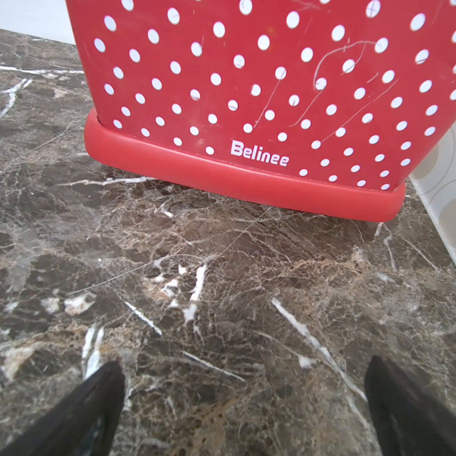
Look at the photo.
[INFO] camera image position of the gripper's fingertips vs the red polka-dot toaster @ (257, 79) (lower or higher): Lower.
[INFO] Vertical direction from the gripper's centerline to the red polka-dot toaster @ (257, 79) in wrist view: Up.
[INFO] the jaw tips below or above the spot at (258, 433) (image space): Above.
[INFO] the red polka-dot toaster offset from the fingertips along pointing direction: 11 centimeters.
